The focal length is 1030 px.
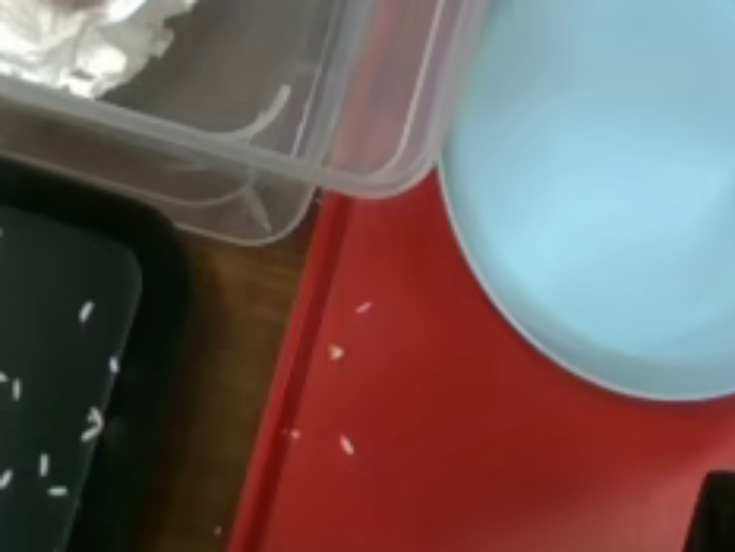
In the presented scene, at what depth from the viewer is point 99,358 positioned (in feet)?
1.11

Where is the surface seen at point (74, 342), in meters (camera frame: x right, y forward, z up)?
(-0.099, 0.336, -0.022)

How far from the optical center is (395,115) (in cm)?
29.7

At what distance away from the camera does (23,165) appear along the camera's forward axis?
312 millimetres

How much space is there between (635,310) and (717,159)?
0.07 metres

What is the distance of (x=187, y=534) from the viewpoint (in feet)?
1.15

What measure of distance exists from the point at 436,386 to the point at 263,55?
0.13 meters

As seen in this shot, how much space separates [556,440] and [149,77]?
19.8 centimetres

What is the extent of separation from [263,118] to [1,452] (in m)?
0.14

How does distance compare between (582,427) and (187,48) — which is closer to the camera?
(187,48)

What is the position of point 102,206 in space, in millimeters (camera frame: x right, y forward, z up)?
(-86, 324, 22)

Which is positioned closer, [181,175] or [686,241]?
[181,175]

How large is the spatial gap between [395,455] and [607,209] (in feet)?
0.41

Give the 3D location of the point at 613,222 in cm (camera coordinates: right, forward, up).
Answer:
(9.1, 40.9, 2.1)

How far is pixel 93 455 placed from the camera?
1.112 ft

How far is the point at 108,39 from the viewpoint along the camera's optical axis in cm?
30.4

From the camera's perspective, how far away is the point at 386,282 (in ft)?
1.24

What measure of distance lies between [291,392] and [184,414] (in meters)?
0.04

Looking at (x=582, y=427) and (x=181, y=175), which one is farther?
(x=582, y=427)

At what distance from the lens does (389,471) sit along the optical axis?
1.232 feet

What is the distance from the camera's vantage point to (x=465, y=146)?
0.39 metres
